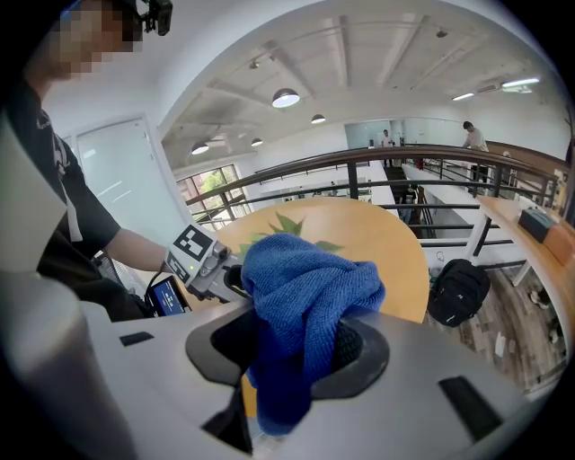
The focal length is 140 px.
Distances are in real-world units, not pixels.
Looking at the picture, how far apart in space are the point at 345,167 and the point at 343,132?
5.304 feet

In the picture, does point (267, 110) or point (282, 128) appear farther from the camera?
point (282, 128)

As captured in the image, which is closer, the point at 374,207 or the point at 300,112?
the point at 374,207

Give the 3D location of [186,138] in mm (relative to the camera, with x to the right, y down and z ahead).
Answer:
(-3455, -3122, 3413)

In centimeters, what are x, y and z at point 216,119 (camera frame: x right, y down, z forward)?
(-257.2, -399.6, 372.9)

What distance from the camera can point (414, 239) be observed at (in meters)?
0.347

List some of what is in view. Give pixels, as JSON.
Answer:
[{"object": "cloth", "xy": [301, 297]}]

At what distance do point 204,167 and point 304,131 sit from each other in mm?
4611

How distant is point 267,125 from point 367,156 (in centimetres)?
651.1

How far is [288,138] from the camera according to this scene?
19.057ft

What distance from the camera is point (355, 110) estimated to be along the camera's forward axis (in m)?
4.270

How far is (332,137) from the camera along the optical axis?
5.264 m

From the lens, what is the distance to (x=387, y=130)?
439.8cm

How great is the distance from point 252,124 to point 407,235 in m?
7.220

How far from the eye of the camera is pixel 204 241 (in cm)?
21.0

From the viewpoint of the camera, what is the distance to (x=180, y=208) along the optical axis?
1.605 meters

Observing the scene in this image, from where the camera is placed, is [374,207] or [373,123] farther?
[373,123]

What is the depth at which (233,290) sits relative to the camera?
0.709 feet
